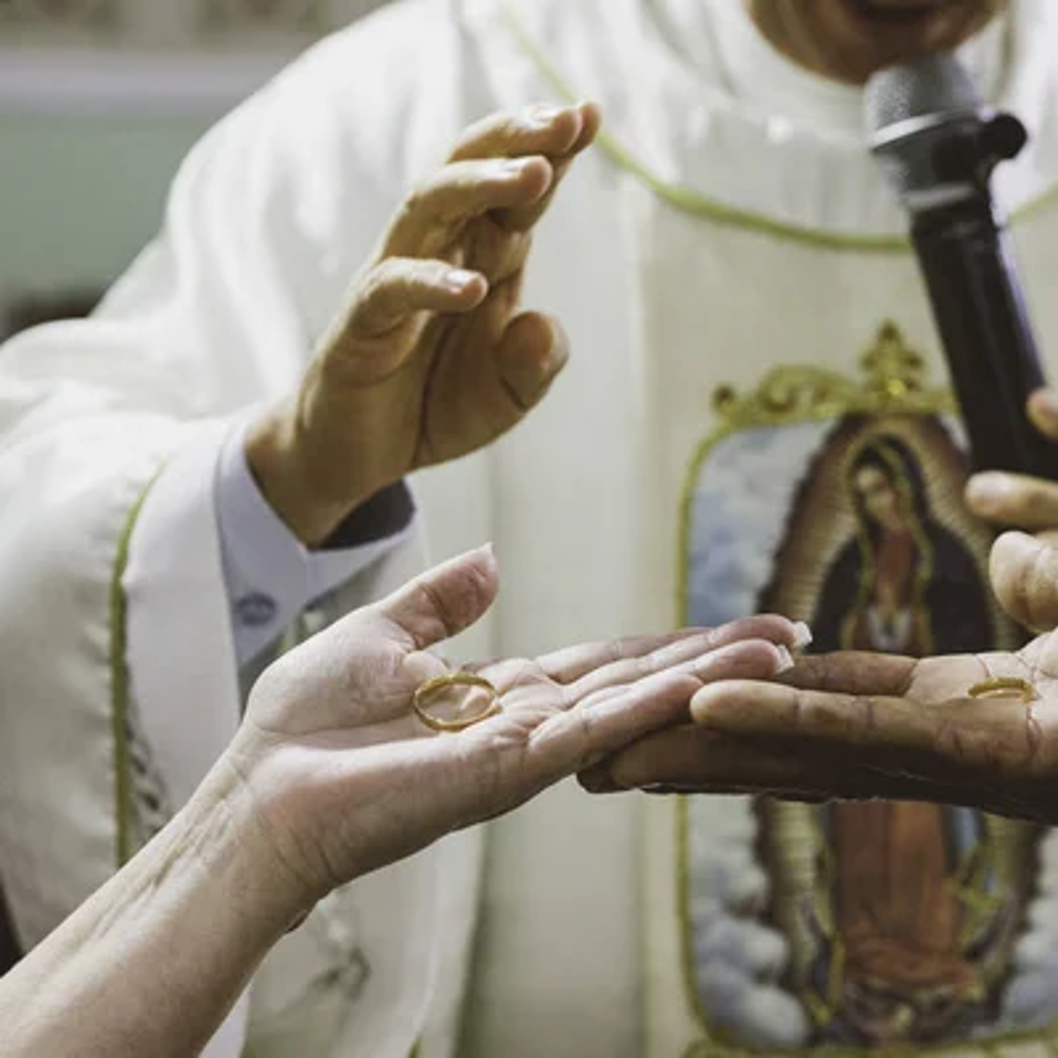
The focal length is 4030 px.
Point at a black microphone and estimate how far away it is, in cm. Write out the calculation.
Pixel: (966, 252)
Opposite edges: (919, 62), (1019, 469)
Apparent size = √((1019 - 919)² + (469 - 62)²) = 419 px
Actual size ≈ 14.7 cm
Distance from the camera = focal length × actual size / apparent size = 4030 × 14.7 / 419 = 141.4 cm
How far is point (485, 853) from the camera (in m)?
1.523
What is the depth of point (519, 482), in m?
1.561
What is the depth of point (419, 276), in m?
1.300
